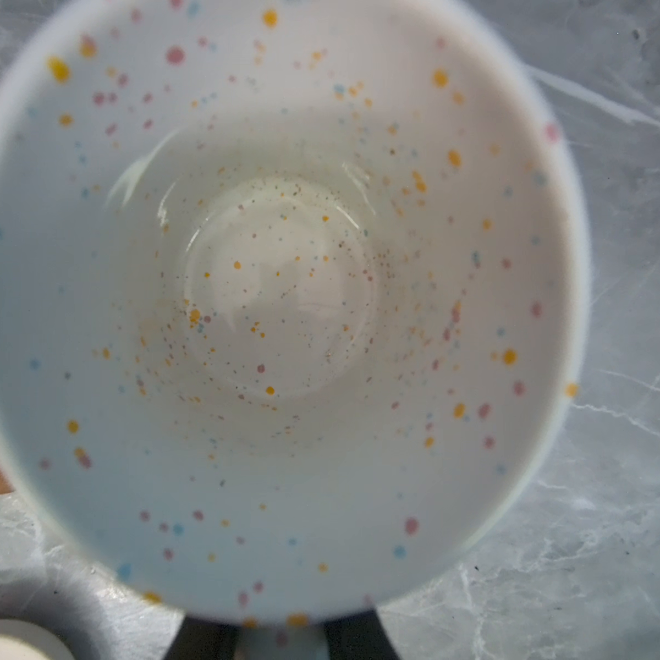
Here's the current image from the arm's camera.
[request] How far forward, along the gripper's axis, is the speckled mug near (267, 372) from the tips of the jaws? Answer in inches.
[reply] Roughly 2.2 in.
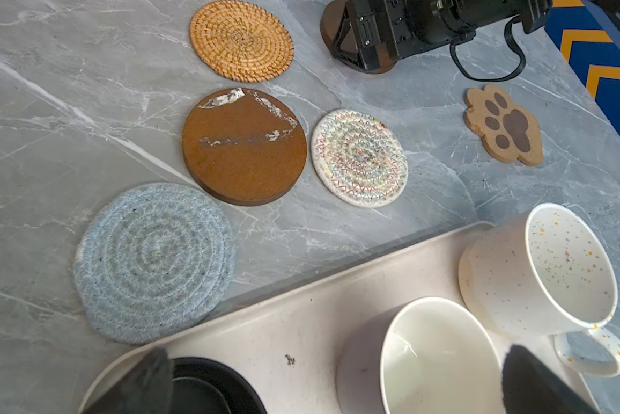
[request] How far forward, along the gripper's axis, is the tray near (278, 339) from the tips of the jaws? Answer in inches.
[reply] Roughly 4.9 in.
